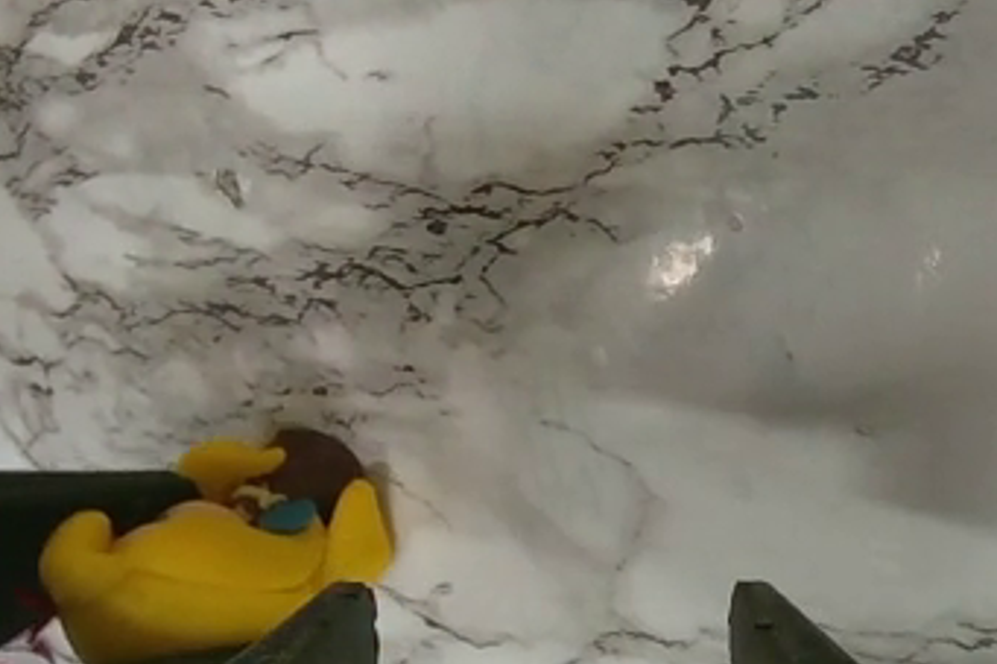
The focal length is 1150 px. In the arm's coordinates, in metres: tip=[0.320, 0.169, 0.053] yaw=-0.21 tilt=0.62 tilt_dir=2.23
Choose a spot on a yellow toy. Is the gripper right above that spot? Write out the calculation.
Yellow toy: pixel (209, 577)
Where the gripper would land: (674, 482)
Error right in the picture ≈ -0.059 m
Error up in the picture ≈ -0.012 m
Picture right, in the arm's axes = (cos(yaw), sin(yaw)) = (cos(-0.21), sin(-0.21)) = (0.978, -0.208)
Picture up, in the arm's axes = (-sin(yaw), cos(yaw)) = (0.208, 0.978)
Move = error right × picture right + error up × picture up = -0.059 × (0.978, -0.208) + (-0.012) × (0.208, 0.978) = (-0.060, 0.001) m
Target = tip + move = (0.320, 0.169) + (-0.060, 0.001) = (0.260, 0.170) m
Length of the move = √((-0.060)² + 0.001²) = 0.060 m
Lined up (within 0.02 m)? 0.060 ≥ 0.02, so no
